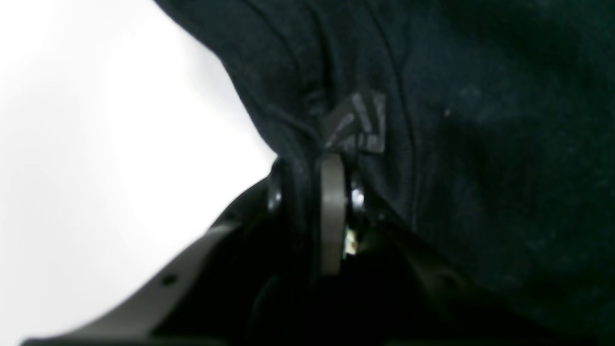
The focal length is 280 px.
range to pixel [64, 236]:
13.9cm
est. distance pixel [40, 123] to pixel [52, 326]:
11.3cm
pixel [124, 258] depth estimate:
13.9cm
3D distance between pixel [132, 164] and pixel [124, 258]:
5.0cm
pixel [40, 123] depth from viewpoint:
12.4cm
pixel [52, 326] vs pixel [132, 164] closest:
pixel [132, 164]
